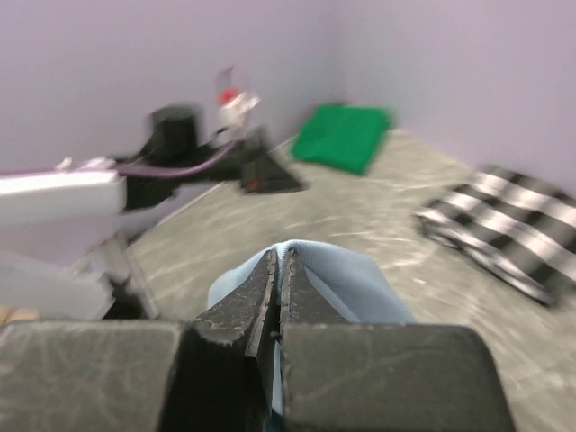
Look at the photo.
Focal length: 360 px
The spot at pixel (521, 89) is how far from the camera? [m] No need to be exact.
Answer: 0.60 meters, roughly.
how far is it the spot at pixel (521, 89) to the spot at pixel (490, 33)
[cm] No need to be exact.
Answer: Somewhere around 11 centimeters.
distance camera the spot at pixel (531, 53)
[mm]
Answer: Maybe 554 millimeters.
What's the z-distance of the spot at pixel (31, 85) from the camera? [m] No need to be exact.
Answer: 0.59 meters or so.
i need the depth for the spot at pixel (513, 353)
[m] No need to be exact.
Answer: 0.53 meters from the camera.
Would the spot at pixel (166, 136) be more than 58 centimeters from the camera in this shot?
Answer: no
